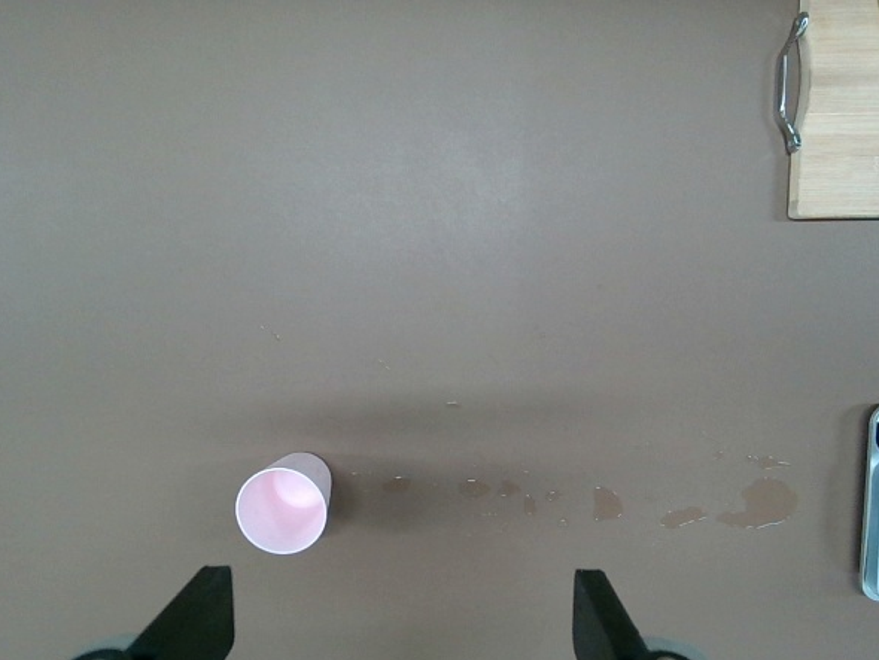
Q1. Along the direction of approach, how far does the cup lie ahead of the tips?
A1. ~39.2 centimeters

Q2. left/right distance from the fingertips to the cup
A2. Left: 14.6 centimeters

